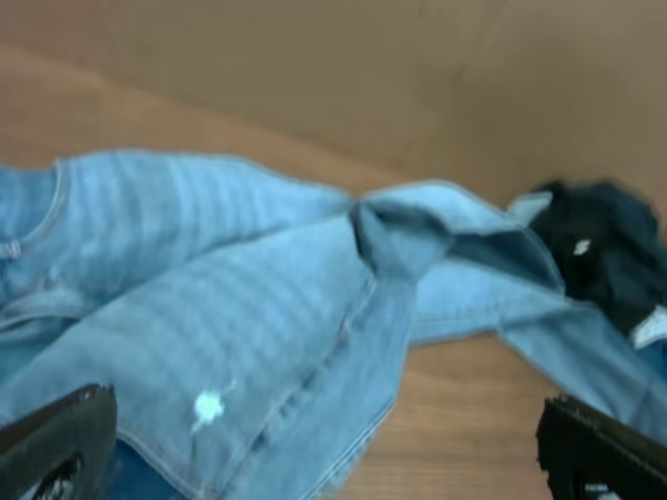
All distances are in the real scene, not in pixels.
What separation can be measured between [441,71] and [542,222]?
11.20 inches

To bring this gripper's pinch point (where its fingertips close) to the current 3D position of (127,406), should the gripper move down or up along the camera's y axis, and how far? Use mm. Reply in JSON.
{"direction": "down", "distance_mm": 56}

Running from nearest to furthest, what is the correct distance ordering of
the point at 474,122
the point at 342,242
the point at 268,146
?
the point at 342,242
the point at 268,146
the point at 474,122

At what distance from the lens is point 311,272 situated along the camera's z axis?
371 millimetres

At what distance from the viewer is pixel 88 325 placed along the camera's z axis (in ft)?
0.91

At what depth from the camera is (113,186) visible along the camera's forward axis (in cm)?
37.1

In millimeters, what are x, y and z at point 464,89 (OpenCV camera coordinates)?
(189, -231, 648)

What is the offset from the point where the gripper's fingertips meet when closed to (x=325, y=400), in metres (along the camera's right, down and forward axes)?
(-0.004, 0.072, 0.223)

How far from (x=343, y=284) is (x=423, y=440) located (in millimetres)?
153

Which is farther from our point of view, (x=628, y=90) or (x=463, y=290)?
(x=628, y=90)

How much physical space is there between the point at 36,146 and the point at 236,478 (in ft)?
1.18

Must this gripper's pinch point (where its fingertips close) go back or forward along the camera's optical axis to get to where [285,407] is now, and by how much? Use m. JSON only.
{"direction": "forward", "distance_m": 0.206}

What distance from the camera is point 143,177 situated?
38.4 centimetres

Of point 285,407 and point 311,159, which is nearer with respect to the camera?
point 285,407

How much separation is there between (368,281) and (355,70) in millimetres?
333

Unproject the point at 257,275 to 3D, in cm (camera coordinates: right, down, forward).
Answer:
(-5.9, 2.0, 35.0)

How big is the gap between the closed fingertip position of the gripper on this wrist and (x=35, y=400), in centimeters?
21.6

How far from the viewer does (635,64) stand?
667 millimetres

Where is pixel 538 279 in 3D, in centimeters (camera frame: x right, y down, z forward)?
(26.9, 3.9, 59.1)

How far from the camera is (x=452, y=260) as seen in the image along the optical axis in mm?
557

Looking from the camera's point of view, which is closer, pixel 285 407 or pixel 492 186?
pixel 285 407

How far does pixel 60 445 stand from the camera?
0.08 metres

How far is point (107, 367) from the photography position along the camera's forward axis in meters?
0.26

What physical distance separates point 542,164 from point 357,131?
0.34 m

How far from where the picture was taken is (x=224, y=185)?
41.5cm

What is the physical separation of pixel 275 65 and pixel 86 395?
1.833 feet

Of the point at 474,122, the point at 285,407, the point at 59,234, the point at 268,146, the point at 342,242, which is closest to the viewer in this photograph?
the point at 285,407
